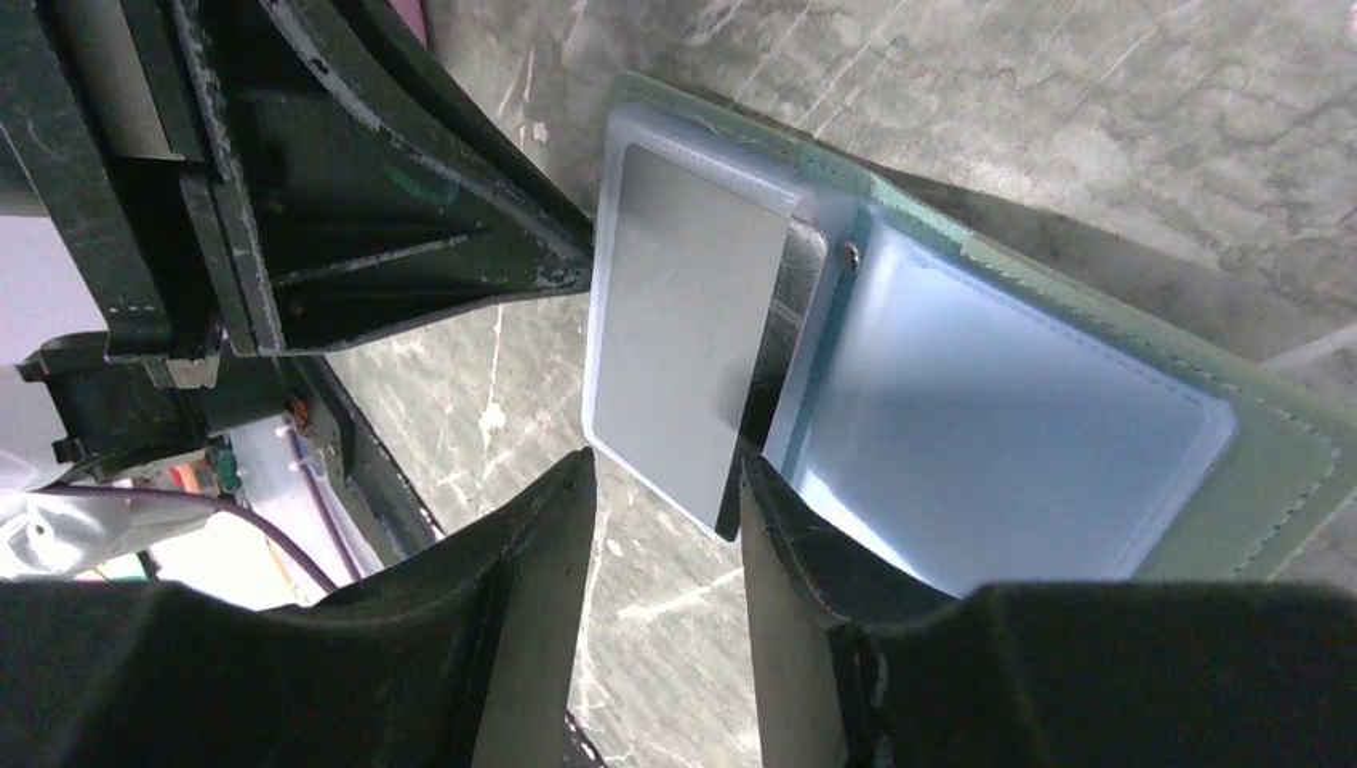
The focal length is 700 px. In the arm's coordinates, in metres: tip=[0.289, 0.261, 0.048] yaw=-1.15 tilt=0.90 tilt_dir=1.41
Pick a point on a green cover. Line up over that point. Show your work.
Green cover: pixel (1279, 487)
Going straight down, the gripper lands at: (730, 436)
Gap right in the image ≈ 0.094 m
Gap up in the image ≈ 0.024 m (measured in the arm's xy plane; from this camera angle, the point appears below the landing spot)
Image right, in the arm's axes = (cos(yaw), sin(yaw)) = (cos(-1.15), sin(-1.15)) = (0.408, -0.913)
Image up, in the arm's axes = (-sin(yaw), cos(yaw)) = (0.913, 0.408)
Move = gap right × image right + gap up × image up = 0.094 × (0.408, -0.913) + 0.024 × (0.913, 0.408) = (0.060, -0.076) m
New position = tip + move = (0.289, 0.261) + (0.060, -0.076) = (0.349, 0.185) m
Distance to move = √(0.060² + (-0.076)²) = 0.097 m
Lined up already (within 0.02 m)? 0.097 ≥ 0.02, so no
